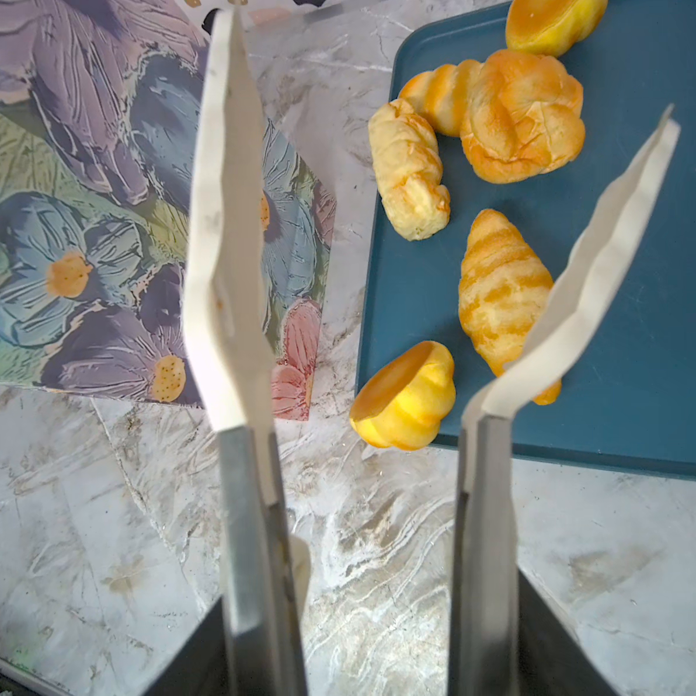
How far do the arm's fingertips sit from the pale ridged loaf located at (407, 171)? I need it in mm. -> 276 millimetres
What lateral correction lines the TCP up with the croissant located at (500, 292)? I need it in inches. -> right: 3.4 inches
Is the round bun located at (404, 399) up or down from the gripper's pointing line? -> down
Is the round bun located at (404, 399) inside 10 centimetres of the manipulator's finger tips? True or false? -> false
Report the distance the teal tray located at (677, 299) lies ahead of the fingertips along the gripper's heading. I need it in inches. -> 7.5 inches
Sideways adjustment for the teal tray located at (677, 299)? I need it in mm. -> right: 210 millimetres
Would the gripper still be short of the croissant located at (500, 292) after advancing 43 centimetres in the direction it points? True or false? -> false
